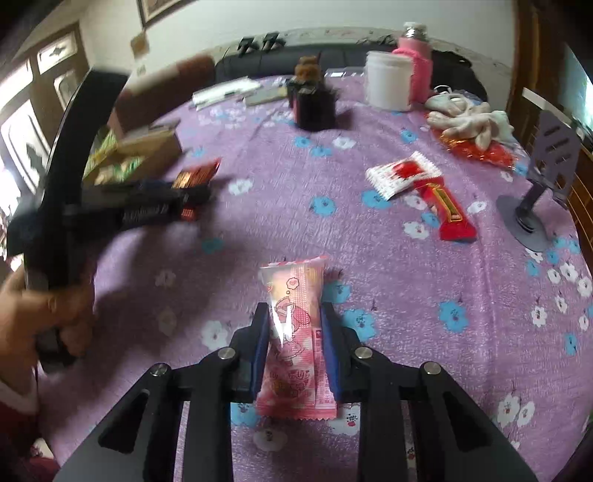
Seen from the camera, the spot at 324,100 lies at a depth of 24.3 cm.
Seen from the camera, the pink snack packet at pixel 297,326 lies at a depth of 11.0 cm.
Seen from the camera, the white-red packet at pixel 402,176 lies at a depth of 18.5 cm.
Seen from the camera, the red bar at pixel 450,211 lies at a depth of 14.5 cm.
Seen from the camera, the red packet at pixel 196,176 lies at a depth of 20.6 cm.
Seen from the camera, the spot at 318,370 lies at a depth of 10.0 cm.
